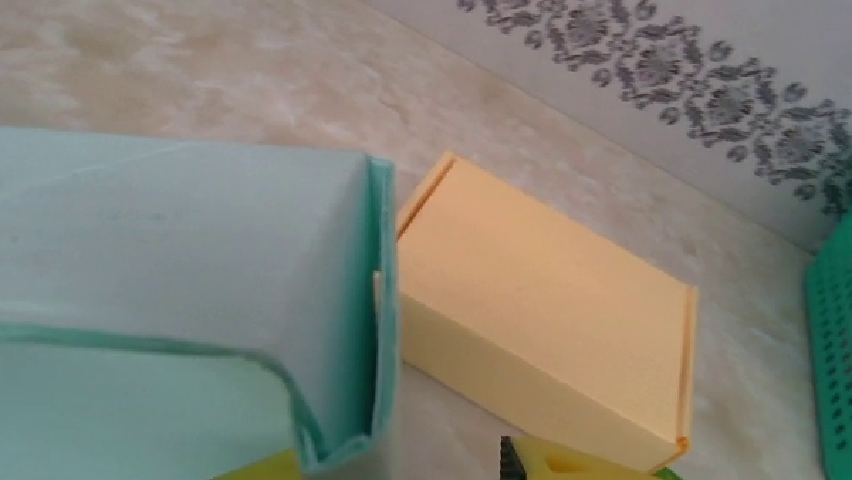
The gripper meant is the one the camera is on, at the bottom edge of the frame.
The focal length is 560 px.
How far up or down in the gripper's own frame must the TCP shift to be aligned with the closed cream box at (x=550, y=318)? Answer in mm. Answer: It's 59 mm down.
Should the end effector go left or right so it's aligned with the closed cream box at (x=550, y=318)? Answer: Right, that's it.
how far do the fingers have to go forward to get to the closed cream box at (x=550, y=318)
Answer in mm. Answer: That'd be 137 mm.
